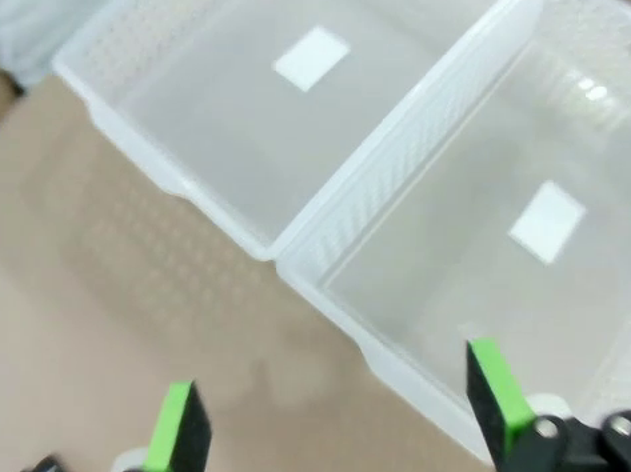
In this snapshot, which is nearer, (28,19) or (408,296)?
(408,296)

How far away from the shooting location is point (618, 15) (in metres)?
0.26

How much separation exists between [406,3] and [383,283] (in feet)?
0.79

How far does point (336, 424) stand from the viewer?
0.900ft

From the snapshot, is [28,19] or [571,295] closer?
[571,295]

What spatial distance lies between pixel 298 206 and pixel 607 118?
0.838ft

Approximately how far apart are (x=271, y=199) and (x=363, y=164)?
0.08 m

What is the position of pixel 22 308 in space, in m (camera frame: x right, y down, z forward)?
(-0.196, 0.049, 0.280)

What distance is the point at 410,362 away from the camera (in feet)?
0.94

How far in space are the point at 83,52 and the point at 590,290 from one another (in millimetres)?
390

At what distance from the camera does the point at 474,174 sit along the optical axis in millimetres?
331

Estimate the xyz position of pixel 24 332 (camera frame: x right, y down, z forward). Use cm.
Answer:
(-19.2, 6.4, 27.5)

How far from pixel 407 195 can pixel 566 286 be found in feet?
0.43

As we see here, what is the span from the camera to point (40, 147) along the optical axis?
0.32 m

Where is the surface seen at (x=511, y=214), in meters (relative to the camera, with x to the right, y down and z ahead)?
(0.138, -0.016, 0.323)

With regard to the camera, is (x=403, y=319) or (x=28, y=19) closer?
(x=403, y=319)

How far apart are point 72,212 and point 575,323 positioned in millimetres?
356

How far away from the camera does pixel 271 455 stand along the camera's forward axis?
0.874ft

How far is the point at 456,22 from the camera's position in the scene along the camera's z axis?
1.196 feet

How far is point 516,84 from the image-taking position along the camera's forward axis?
34.0 centimetres

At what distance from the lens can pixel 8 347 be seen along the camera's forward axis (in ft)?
0.89
